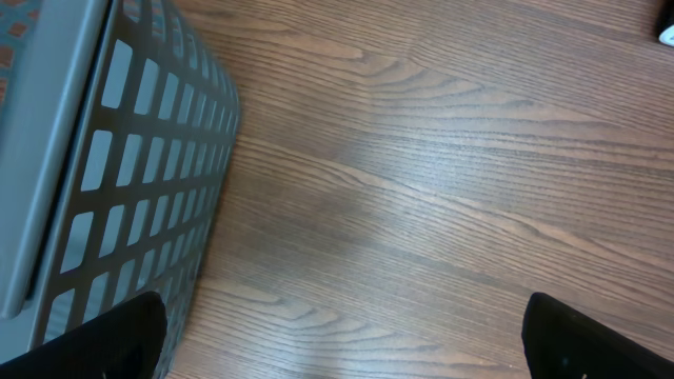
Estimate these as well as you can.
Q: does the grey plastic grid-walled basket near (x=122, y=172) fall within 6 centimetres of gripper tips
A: No.
